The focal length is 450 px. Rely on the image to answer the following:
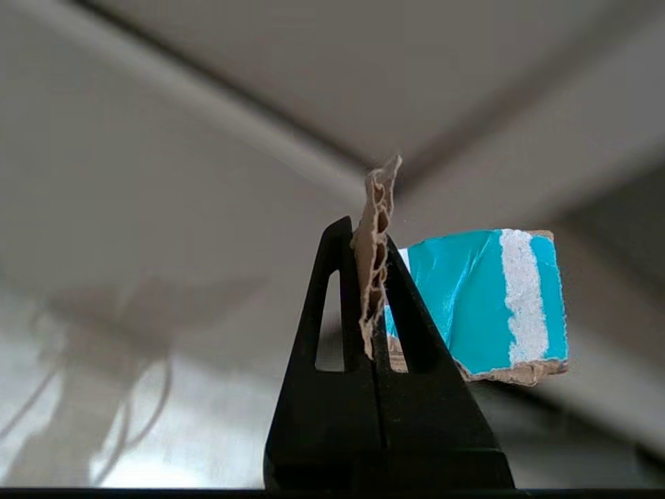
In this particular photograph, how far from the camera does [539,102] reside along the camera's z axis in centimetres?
17.6

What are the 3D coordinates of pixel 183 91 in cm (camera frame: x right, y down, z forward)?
(-7.3, -7.8, 22.0)

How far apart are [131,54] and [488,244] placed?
0.187 m

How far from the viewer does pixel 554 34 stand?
0.504 ft

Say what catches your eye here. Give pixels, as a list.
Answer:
- scrap (481,305)

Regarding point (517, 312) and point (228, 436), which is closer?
point (517, 312)

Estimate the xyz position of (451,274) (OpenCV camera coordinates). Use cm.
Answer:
(3.2, 0.7, 12.0)

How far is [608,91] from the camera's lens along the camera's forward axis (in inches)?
6.47

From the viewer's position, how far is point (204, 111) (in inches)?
8.79

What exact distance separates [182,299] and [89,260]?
97 mm

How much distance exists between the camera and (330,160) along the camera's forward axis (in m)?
0.243

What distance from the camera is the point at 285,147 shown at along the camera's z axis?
236 millimetres

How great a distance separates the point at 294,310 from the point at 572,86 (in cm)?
29.6

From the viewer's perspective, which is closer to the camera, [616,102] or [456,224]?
[616,102]

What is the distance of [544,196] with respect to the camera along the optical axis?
215 millimetres

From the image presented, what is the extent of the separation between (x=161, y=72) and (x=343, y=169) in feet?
0.339

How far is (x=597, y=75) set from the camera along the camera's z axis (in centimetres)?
16.1

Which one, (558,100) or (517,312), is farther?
(558,100)
